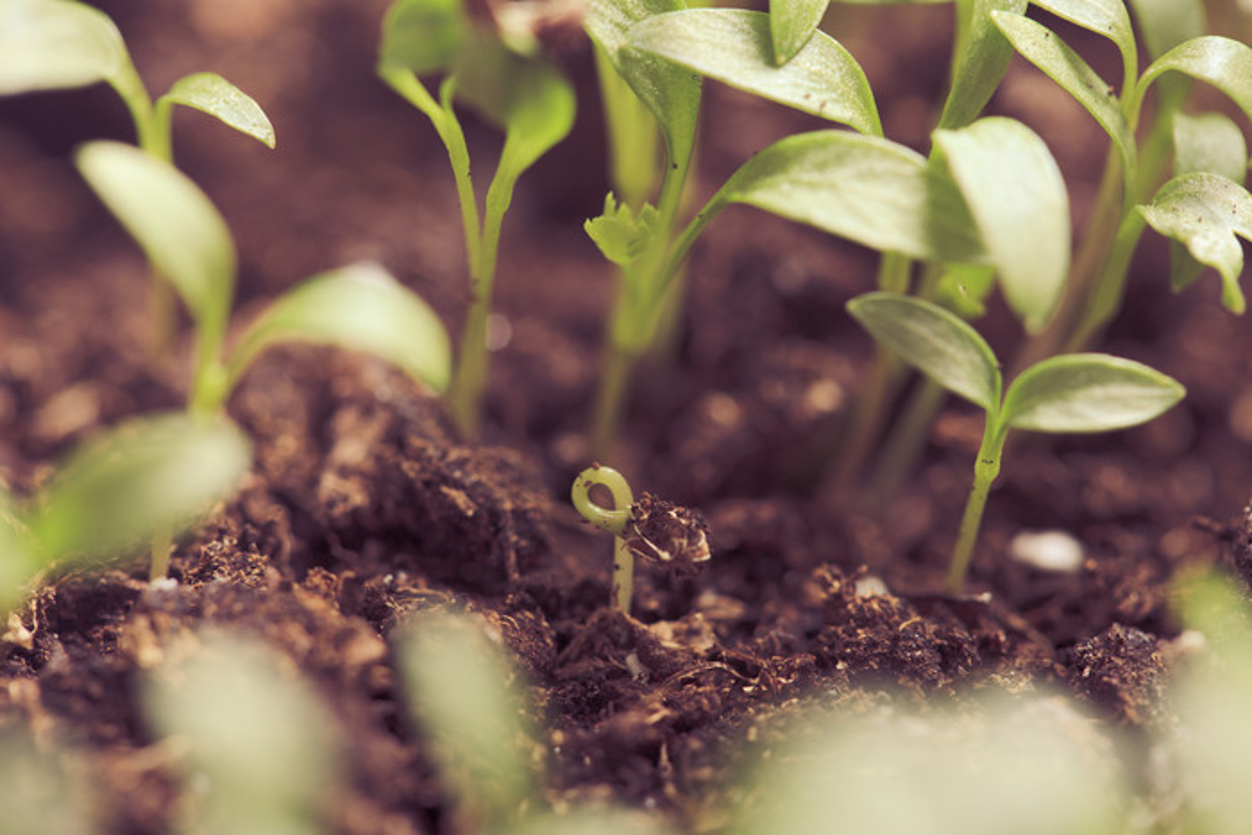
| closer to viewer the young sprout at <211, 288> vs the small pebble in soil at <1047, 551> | the young sprout |
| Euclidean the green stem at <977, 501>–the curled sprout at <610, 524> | 26 millimeters |
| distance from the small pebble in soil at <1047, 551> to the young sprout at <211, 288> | 68 millimeters |
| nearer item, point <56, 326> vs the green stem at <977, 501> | the green stem at <977, 501> |
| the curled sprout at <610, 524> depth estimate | 97 millimeters |
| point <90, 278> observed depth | 145 millimeters |
